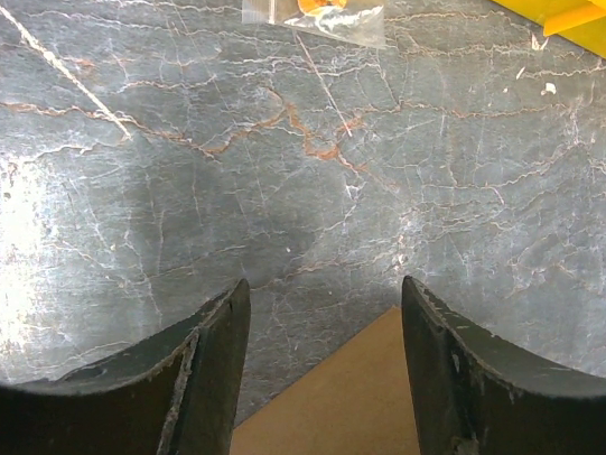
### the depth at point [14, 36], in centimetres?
14.9 cm

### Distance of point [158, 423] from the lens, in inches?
2.8 in

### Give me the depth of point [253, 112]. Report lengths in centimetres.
17.8 cm

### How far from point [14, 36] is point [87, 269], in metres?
0.081 m

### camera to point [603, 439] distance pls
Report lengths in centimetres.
4.4 cm

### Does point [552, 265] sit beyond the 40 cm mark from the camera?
no

